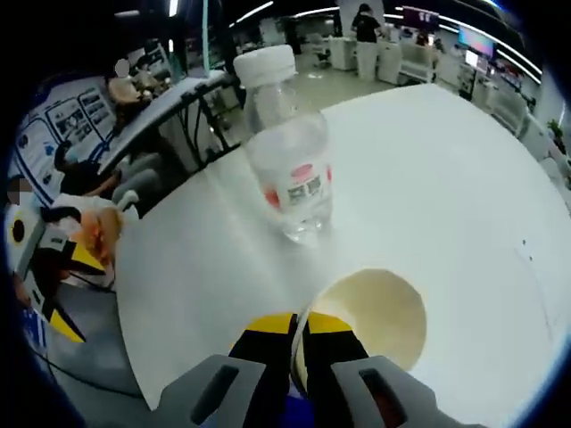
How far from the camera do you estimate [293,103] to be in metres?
0.09

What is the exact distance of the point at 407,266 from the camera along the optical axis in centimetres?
16.5

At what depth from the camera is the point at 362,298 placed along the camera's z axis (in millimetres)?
114

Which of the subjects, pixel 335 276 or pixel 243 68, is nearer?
pixel 243 68

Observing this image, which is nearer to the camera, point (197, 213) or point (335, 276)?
point (335, 276)

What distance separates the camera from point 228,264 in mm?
201

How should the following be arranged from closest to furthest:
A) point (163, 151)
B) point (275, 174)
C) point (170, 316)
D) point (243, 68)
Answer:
point (243, 68) < point (275, 174) < point (170, 316) < point (163, 151)

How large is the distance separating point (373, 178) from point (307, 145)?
16.4cm

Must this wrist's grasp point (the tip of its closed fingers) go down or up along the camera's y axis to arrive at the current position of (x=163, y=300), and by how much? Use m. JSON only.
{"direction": "down", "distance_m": 0.046}

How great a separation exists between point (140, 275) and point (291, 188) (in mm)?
275

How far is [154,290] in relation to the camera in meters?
0.20

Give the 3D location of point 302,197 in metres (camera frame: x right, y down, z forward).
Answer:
(0.006, -0.016, 0.125)

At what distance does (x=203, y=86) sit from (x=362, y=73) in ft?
10.76

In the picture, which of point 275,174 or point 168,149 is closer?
point 275,174

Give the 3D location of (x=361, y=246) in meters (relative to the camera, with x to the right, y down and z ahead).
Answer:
(0.071, 0.025, 0.186)

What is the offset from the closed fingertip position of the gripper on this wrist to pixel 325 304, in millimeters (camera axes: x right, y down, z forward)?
(10, -1, -11)

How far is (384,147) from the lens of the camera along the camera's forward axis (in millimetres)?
261

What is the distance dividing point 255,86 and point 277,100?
0.046ft

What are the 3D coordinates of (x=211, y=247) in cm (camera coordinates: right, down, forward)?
(-10.0, 3.1, 21.7)

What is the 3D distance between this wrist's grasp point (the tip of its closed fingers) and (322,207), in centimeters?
7.1

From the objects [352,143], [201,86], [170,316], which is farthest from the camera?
[352,143]

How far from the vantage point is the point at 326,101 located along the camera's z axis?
6.369 ft

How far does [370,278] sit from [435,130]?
372 mm

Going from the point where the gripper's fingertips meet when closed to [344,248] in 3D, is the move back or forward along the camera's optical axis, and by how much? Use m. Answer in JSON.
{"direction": "forward", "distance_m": 0.061}

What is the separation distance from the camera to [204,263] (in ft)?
0.68

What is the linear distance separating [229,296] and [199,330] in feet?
0.18

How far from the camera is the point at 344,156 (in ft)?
0.86
